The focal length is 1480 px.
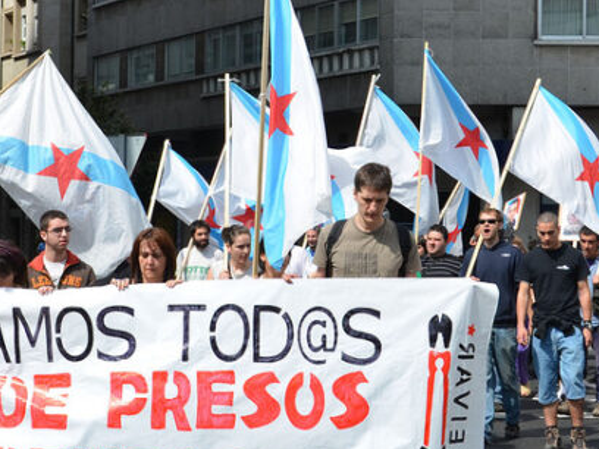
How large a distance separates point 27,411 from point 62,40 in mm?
43209

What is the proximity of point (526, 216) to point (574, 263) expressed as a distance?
24.1 m

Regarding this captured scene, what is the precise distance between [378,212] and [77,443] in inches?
71.4

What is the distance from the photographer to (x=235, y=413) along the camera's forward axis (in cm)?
699

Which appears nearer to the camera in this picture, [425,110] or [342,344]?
[342,344]

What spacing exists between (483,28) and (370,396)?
1091 inches

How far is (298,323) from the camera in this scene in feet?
23.3

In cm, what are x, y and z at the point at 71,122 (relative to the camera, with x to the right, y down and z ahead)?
(-176, -79, 1147)

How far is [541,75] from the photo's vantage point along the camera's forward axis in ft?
111

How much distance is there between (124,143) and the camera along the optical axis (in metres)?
19.6

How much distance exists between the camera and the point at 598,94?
111 feet

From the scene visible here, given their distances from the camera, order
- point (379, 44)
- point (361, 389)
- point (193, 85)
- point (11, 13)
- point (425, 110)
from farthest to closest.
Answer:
point (11, 13)
point (193, 85)
point (379, 44)
point (425, 110)
point (361, 389)

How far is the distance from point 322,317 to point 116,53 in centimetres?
3953

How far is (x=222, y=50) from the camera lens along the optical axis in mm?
39931

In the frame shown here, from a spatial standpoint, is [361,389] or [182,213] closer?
[361,389]

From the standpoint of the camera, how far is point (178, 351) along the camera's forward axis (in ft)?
23.3

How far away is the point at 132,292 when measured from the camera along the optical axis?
7.20 meters

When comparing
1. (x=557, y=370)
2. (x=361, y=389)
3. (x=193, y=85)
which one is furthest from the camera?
(x=193, y=85)

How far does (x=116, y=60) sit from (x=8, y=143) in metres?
34.9

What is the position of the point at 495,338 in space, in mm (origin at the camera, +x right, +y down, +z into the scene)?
(1510, 876, 11397)

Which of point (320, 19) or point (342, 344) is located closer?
point (342, 344)

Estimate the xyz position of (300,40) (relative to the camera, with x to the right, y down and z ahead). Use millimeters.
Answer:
(5, -1229, 9926)

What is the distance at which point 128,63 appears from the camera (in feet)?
148
